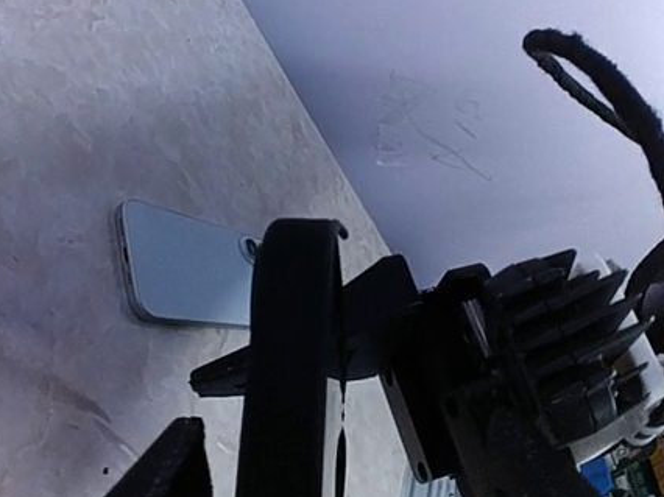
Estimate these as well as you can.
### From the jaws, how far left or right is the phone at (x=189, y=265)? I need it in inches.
3.5 inches to the left

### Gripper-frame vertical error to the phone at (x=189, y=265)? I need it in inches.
4.0 inches down

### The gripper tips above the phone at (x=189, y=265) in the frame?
no

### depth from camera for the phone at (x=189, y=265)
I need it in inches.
12.3 inches

